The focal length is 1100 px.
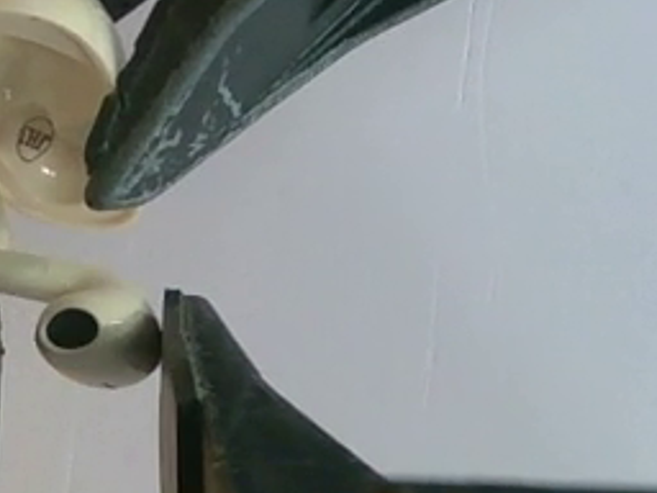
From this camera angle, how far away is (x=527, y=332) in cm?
48.8

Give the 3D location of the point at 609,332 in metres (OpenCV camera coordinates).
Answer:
(0.111, 0.035, 0.486)

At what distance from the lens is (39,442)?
500mm

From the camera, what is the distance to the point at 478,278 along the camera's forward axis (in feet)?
1.607

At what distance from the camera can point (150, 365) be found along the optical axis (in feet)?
0.460

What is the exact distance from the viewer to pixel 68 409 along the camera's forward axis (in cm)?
50.0

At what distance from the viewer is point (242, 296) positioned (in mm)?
496

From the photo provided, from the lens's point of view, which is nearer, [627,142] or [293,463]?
[293,463]

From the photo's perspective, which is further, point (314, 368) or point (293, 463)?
point (314, 368)

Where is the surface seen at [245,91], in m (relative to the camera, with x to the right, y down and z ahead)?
(-0.011, -0.020, 0.139)

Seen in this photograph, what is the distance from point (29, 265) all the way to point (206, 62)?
36mm

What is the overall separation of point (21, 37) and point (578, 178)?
1.275 ft

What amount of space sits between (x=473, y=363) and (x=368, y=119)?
0.113 meters

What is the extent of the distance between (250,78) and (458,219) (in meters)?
0.358

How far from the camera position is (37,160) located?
0.134 meters

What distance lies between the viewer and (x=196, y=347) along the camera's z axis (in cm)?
11.7

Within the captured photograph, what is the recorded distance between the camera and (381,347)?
0.492 meters

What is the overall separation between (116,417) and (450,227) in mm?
171

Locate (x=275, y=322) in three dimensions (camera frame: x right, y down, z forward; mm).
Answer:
(-25, 33, 495)

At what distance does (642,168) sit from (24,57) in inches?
15.53
